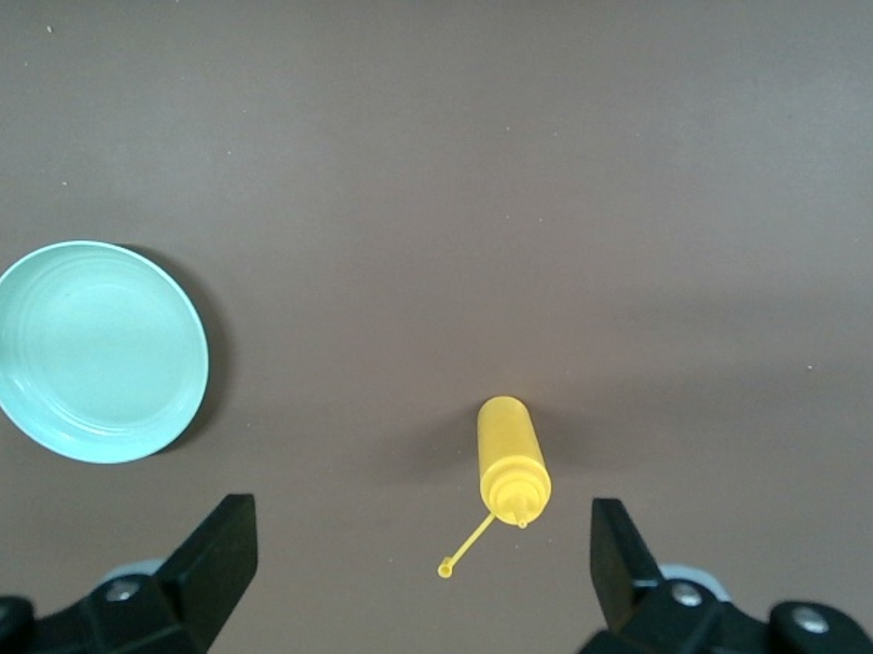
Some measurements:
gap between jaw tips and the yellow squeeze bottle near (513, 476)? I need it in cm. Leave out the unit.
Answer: 22.7
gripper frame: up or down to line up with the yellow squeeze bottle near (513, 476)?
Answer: down
